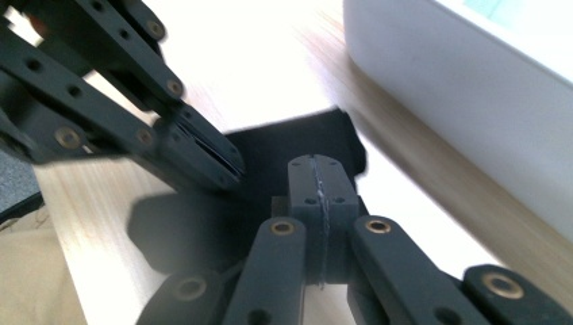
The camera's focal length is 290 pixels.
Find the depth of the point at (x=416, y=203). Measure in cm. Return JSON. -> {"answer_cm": 14.6}
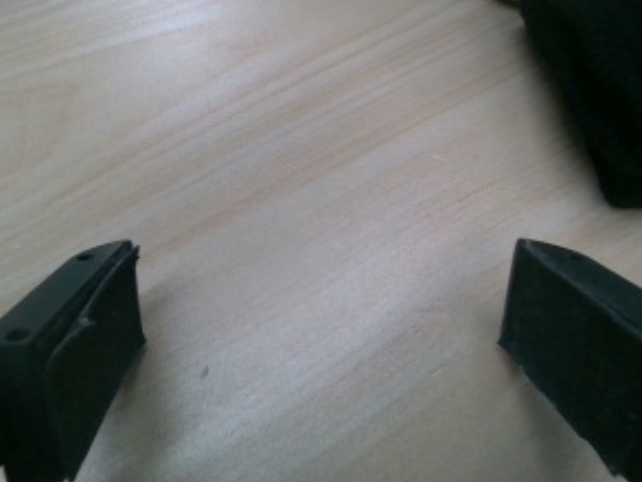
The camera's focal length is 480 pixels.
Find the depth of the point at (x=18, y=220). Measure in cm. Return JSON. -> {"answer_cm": 11.1}
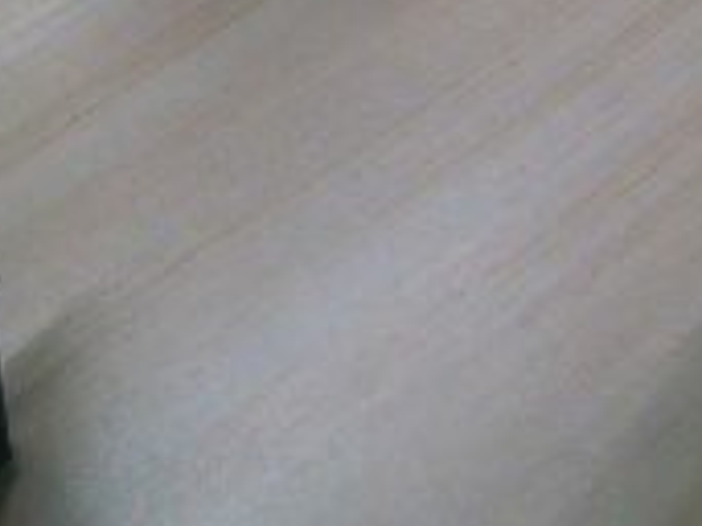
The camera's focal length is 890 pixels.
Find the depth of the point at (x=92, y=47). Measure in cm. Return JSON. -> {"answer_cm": 12.0}
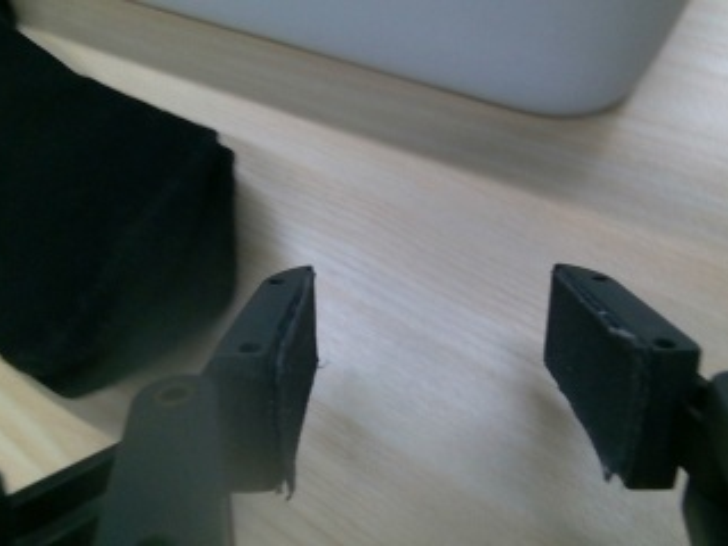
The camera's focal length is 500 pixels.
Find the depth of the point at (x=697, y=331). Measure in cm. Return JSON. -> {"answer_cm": 11.6}
